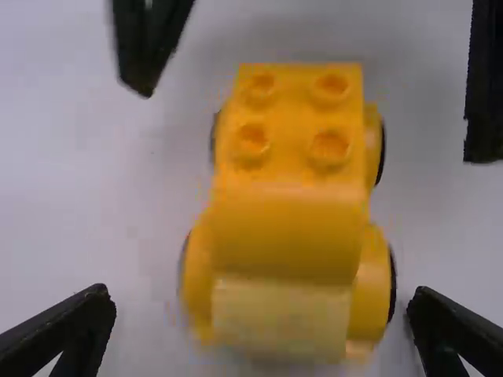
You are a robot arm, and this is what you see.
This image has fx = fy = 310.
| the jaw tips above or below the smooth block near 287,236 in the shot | below |
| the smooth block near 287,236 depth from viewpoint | 67 millimeters |
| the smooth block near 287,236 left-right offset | right by 6 millimeters |
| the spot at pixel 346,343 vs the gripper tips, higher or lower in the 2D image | lower |
